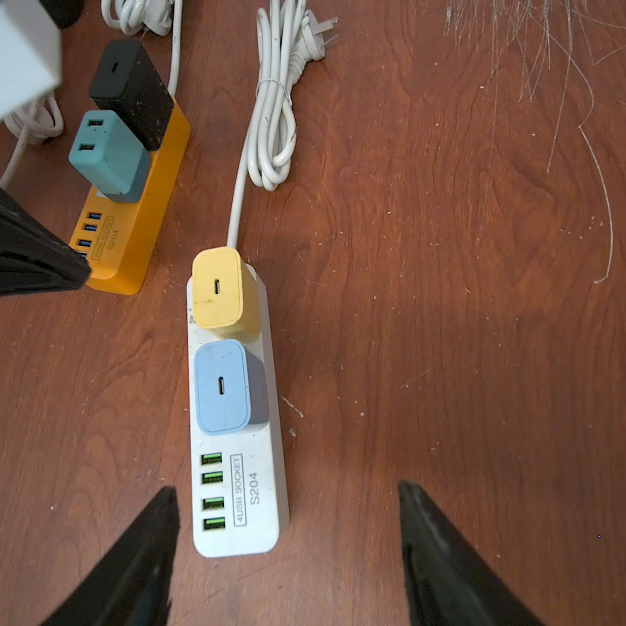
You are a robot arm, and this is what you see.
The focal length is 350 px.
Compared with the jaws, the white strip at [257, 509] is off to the left.
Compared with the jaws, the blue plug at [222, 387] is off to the left.
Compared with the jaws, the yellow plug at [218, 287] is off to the left.
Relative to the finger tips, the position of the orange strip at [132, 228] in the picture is higher.
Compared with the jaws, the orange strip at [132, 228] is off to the left.
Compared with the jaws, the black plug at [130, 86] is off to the left.
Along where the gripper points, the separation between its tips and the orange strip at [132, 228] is 8 inches.
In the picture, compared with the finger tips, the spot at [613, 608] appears lower.
